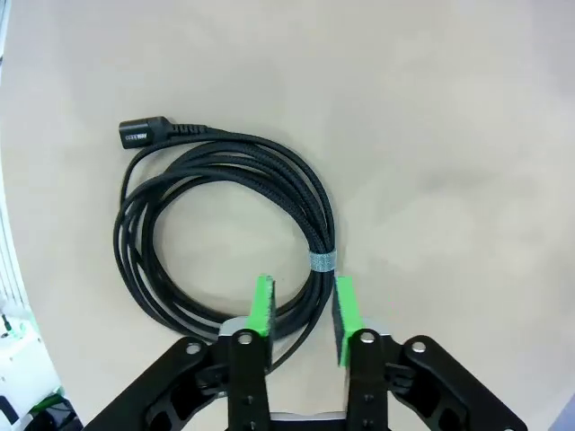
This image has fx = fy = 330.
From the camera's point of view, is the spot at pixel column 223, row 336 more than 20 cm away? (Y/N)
N
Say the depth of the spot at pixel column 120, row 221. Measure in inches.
7.6 in
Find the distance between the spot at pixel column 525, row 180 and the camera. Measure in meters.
0.167 m
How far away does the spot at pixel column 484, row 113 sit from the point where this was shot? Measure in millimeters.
160 mm
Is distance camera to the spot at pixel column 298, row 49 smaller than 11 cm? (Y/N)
N
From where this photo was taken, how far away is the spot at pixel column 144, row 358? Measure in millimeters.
249 mm
